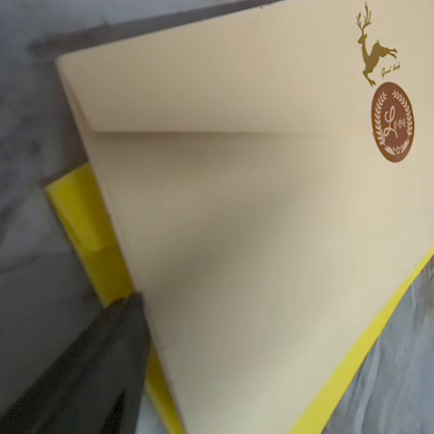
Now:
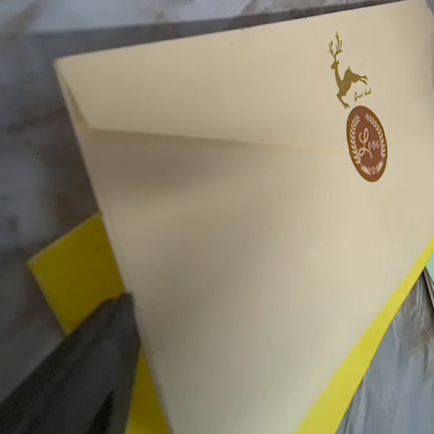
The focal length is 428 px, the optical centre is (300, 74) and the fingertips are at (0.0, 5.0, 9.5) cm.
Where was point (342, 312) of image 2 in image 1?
[355, 295]
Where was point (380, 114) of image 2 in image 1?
[409, 89]
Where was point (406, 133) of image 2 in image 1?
out of view
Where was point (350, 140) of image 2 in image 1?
[374, 120]
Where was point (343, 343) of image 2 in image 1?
[357, 323]
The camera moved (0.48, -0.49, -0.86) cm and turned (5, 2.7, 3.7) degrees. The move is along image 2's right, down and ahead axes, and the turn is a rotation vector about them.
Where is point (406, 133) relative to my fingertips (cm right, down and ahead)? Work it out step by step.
Same point in image 1: out of view, so can't triangulate
Depth: about 21.0 cm
Right of the camera: about 5.2 cm
Down from the camera: about 2.7 cm
From the fingertips = (right, down, depth) - fingertips = (5.2, 2.7, 21.0) - (0.0, 5.0, 9.5) = (5.2, -2.3, 11.5) cm
If I closed now, would that point be between the fingertips? no
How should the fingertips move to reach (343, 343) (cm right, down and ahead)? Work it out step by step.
Same point in image 1: (357, 323)
Lens distortion: small, but non-square pixels can throw off triangulation
Depth: about 15.2 cm
Right of the camera: about 1.5 cm
Down from the camera: about 8.9 cm
From the fingertips = (right, down, depth) - fingertips = (1.5, 8.9, 15.2) - (0.0, 5.0, 9.5) = (1.5, 3.9, 5.7) cm
If I closed now, would that point be between the fingertips? no
